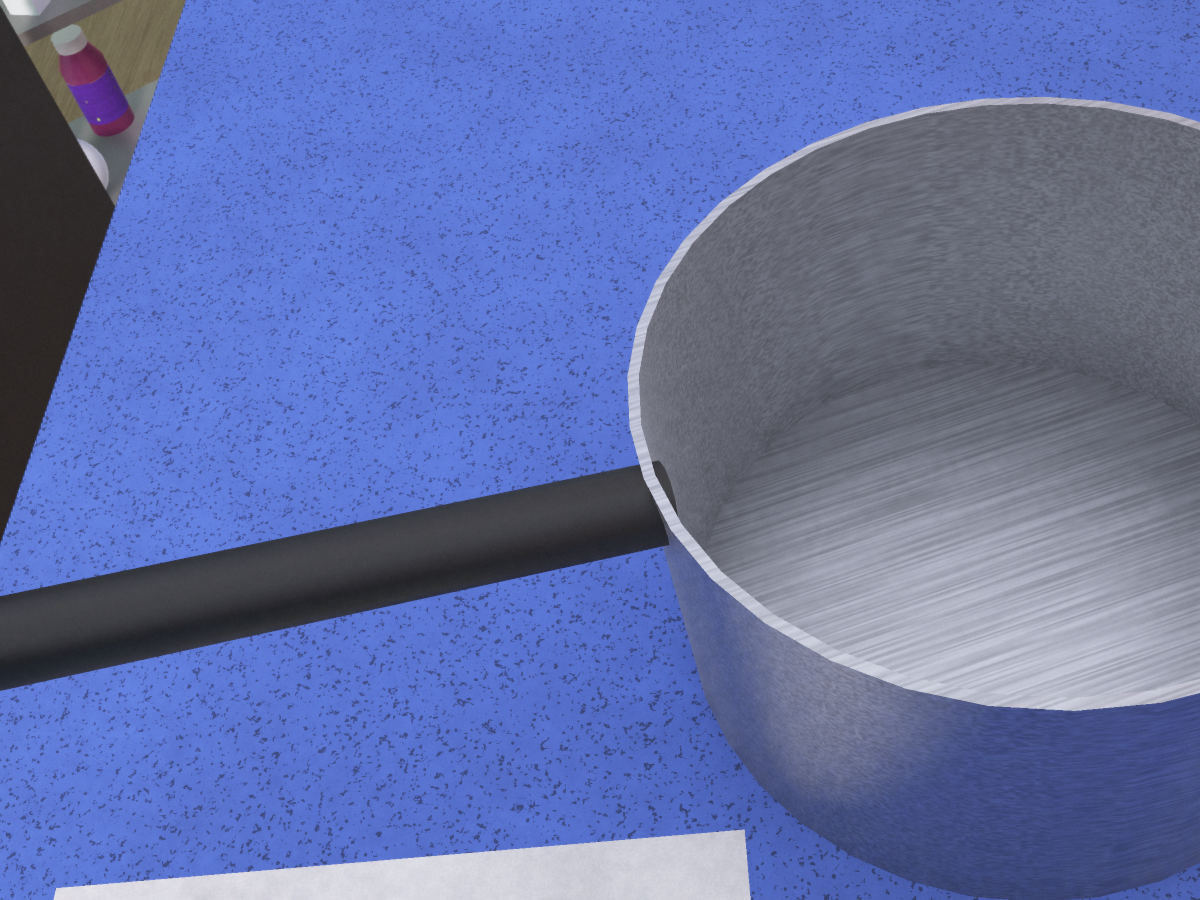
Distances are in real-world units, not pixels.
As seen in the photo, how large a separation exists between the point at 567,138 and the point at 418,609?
0.788 ft

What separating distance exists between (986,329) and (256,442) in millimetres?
270

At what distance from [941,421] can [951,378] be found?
0.064ft

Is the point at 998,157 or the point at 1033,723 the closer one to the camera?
the point at 1033,723

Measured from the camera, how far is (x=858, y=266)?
46.1 centimetres

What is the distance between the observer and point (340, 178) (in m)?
0.632

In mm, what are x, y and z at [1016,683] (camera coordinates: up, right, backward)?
(-69, 124, -426)

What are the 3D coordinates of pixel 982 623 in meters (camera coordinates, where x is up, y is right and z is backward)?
(-0.053, 0.117, -0.440)

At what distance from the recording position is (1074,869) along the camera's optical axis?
371 millimetres

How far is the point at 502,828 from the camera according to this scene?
42.9 centimetres

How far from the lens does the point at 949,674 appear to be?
43.1 centimetres

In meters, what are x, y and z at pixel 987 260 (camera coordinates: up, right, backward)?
(0.061, 0.126, -0.465)

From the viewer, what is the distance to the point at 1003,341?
0.492 meters

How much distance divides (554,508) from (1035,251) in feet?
0.661

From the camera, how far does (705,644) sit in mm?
382

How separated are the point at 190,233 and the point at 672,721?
0.326 meters

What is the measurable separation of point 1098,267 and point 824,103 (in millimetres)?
189

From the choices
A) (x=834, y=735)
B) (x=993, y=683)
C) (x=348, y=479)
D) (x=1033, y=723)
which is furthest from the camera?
(x=348, y=479)

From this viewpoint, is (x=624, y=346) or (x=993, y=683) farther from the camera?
(x=624, y=346)

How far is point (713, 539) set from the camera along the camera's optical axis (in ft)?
1.560

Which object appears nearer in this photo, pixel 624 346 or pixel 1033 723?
pixel 1033 723

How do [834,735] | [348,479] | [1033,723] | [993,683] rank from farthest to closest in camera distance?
[348,479], [993,683], [834,735], [1033,723]

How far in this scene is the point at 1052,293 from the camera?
470 mm
